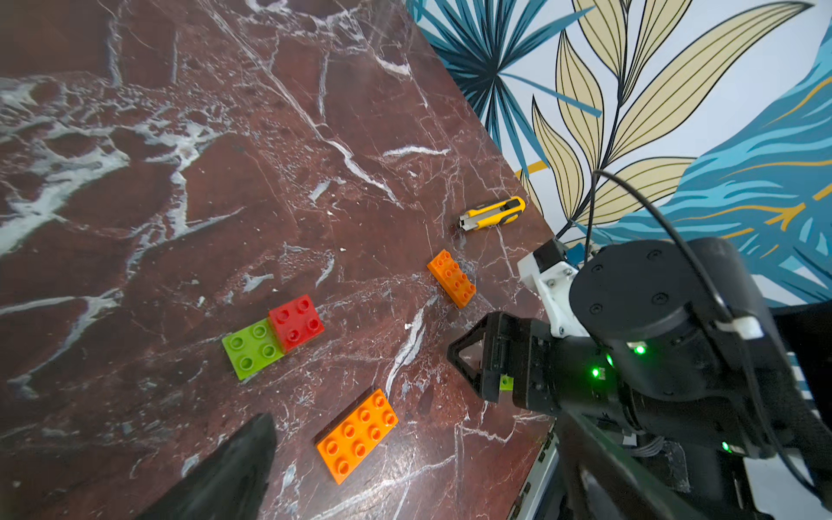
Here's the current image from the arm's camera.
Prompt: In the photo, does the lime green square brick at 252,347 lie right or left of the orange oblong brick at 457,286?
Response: Left

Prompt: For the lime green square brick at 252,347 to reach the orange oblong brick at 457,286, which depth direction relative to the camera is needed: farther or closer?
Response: Farther

